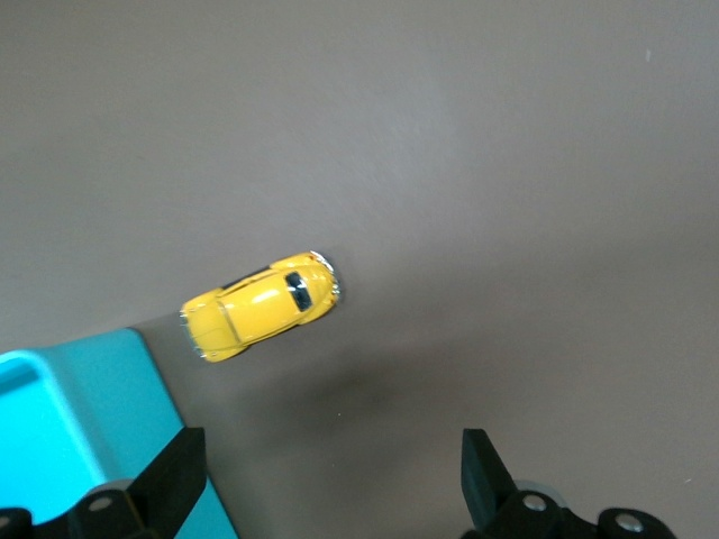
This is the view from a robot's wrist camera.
**Question:** How far away does the spot at (469,468) sit from the point where this was shot? [metres]
**Answer:** 0.139 m

**Question:** I'd like the distance from the camera to the spot at (200,203). [metres]
**Answer:** 0.302 m

**Question:** Checking: how far is the spot at (349,151) from my camera right now? [metres]
**Answer:** 0.298 m

**Question:** What's the depth of the spot at (264,444) in this frame? [metres]
**Answer:** 0.321 m

**Question:** Say the depth of the spot at (53,423). [metres]
**Answer:** 0.317 m

**Question:** What's the depth to the spot at (165,237)? [metres]
**Answer:** 0.305 m

